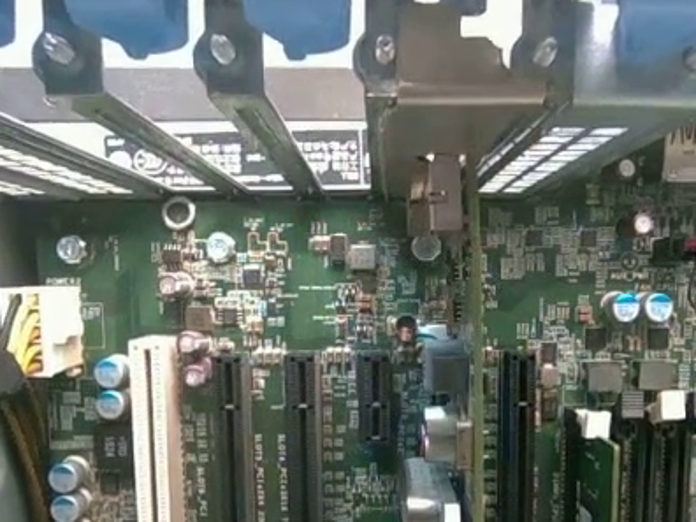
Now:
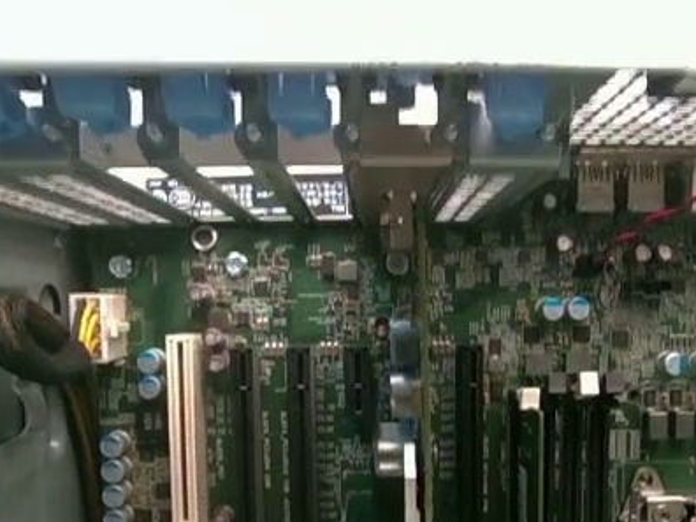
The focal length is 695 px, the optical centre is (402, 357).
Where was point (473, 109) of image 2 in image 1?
[581, 15]
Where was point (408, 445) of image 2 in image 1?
[450, 506]
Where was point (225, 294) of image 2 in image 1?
[207, 285]
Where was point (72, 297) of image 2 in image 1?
[3, 293]
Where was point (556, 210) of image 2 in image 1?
[632, 179]
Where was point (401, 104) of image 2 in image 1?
[465, 6]
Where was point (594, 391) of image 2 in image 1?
[680, 414]
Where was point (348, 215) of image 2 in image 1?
[365, 184]
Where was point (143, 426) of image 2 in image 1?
[104, 452]
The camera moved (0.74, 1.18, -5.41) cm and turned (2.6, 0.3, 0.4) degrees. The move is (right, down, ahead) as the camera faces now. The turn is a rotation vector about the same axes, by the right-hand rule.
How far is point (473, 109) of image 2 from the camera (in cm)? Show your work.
Match in image 1: (581, 15)
Lens distortion: small
Without the rotation = (581, 15) rotated by (-2.6, -0.3, -0.4) degrees = (571, 53)
Disparity in x = 571 − 473 = 98 px
Pixels from centre = 571 − 402 = 169 px
Depth = (focal length × move right − pixels from centre × move ahead) / disparity = (695 × 0.74 − 169 × (-5.41)) / 98 = (514.3 − (-914.29)) / 98 = 1428.59 / 98 = 14.6 cm
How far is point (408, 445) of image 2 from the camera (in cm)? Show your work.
Match in image 1: (450, 506)
Lens distortion: small
Without the rotation = (450, 506) rotated by (-2.6, -0.3, -0.4) degrees = (448, 539)
Disparity in y = 539 − 445 = 94 px
Pixels from centre = 539 − 357 = 182 px
Depth = (focal length × move down − pixels from centre × move ahead) / disparity = (695 × 1.18 − 182 × (-5.41)) / 94 = (820.1 − (-984.62)) / 94 = 1804.72 / 94 = 19.2 cm
